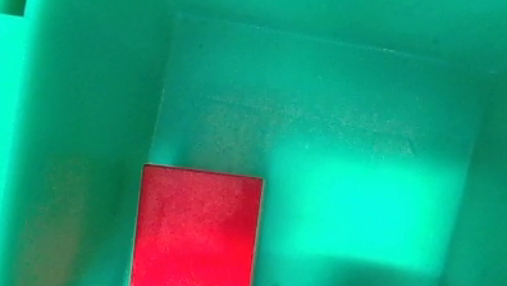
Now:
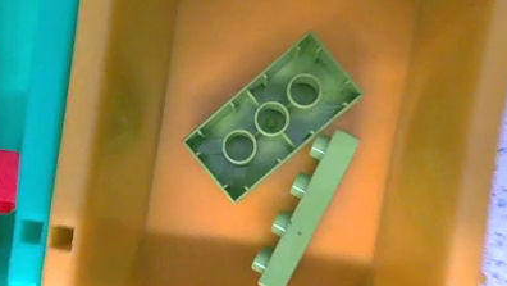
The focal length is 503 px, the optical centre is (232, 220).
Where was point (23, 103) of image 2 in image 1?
[313, 268]
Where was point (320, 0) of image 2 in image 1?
out of view
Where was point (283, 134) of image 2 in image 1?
out of view
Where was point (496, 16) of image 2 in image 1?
out of view
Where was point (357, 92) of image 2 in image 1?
out of view
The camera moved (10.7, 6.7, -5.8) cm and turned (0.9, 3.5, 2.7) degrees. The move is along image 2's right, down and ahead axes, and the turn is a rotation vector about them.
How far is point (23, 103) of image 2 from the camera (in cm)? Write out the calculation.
Match in image 1: (313, 268)
Lens distortion: small
Without the rotation = (313, 268) rotated by (-0.9, -3.5, -2.7) degrees = (284, 272)
Shift in x = 284 - 23 = 261 px
Pixels from centre = 284 - 232 = 52 px
Depth = (focal length * move right - pixels from centre * move ahead) / shift = (503 * 10.7 - 52 * (-5.8)) / 261 = (5382.1 - (-301.6)) / 261 = 5683.7 / 261 = 21.8 cm
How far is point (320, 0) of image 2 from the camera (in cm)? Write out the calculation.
Match in image 1: out of view, so can't triangulate
Estimated depth: about 20.5 cm
